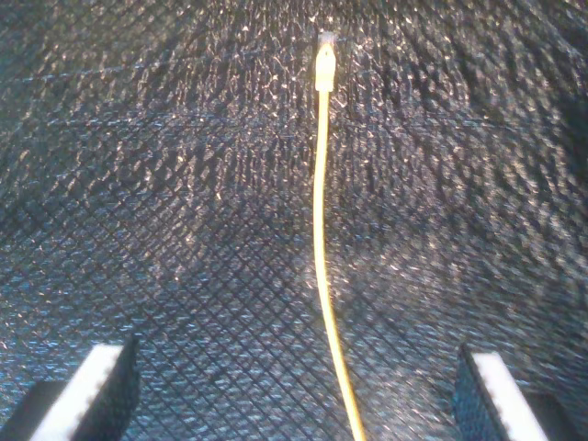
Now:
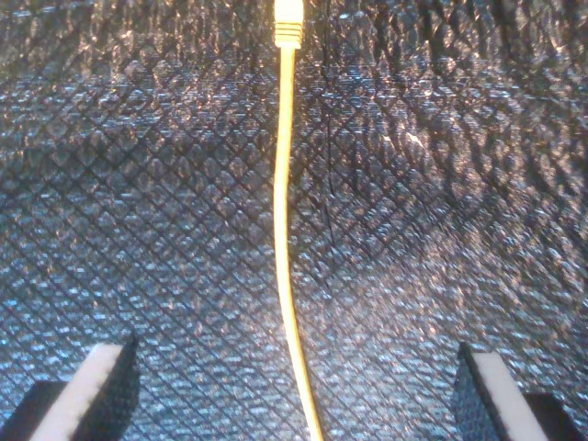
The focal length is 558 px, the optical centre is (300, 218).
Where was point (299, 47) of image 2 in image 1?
[331, 91]
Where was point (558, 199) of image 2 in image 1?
[519, 197]
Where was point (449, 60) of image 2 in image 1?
[434, 101]
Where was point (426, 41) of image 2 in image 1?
[417, 89]
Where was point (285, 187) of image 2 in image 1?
[323, 185]
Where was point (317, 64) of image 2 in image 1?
[343, 104]
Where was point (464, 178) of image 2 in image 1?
[450, 181]
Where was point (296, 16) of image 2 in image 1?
[331, 70]
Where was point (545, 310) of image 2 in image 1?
[521, 283]
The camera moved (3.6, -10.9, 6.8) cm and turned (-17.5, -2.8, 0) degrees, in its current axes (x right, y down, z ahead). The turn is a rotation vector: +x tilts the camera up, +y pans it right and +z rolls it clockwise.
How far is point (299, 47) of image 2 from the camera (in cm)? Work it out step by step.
Same point in image 1: (331, 91)
Lens distortion: small
Without the rotation = (331, 91) rotated by (17.5, 2.8, 0) degrees = (365, -109)
Disparity in y = -109 − 47 = -156 px
Pixels from centre = -109 − 218 = -327 px
Depth = (focal length × move down − pixels from centre × move ahead) / disparity = (558 × (-10.9) − (-327) × 6.8) / (-156) = (-6082.2 − (-2223.6)) / (-156) = -3858.6 / (-156) = 24.7 cm
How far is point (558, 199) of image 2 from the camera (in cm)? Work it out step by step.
Same point in image 1: (519, 197)
Lens distortion: small
Without the rotation = (519, 197) rotated by (17.5, 2.8, 0) degrees = (566, 16)
Disparity in y = 16 − 199 = -183 px
Pixels from centre = 16 − 218 = -202 px
Depth = (focal length × move down − pixels from centre × move ahead) / disparity = (558 × (-10.9) − (-202) × 6.8) / (-183) = (-6082.2 − (-1373.6)) / (-183) = -4708.6 / (-183) = 25.7 cm
